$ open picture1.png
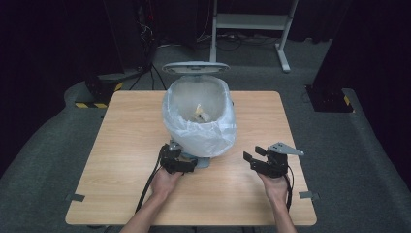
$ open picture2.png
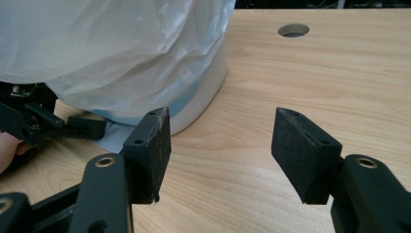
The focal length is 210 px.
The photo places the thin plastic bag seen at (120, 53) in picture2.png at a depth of 15 centimeters.
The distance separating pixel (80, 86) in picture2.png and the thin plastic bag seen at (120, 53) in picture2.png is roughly 5 centimeters.
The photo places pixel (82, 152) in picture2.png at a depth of 26 centimeters.
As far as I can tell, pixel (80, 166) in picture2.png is 25 centimeters from the camera.
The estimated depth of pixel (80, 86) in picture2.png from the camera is 17 centimeters.
